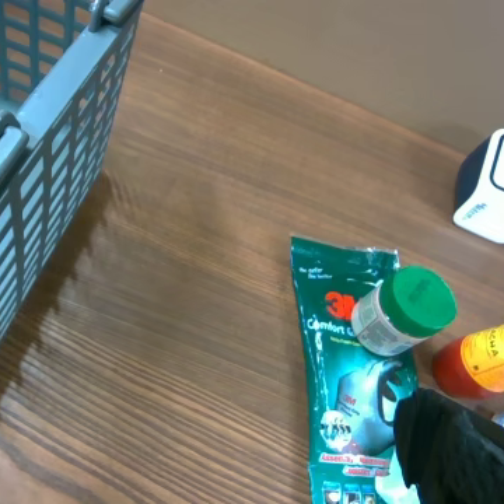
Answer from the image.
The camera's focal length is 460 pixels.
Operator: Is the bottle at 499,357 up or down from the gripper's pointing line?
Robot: You'd move down.
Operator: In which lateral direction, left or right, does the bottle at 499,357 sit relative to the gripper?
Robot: Right, that's it.
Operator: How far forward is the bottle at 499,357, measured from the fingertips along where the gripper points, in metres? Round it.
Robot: The bottle at 499,357: 0.26 m.
